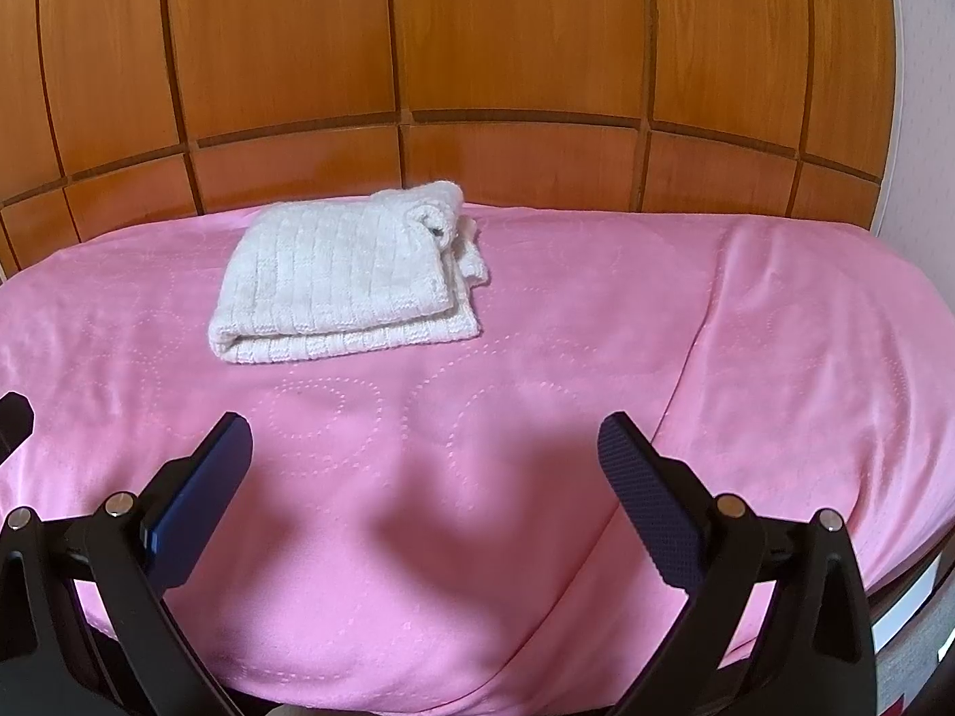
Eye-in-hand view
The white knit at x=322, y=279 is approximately 27.3 cm in width.
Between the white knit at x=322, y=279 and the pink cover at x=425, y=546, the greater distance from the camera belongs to the white knit.
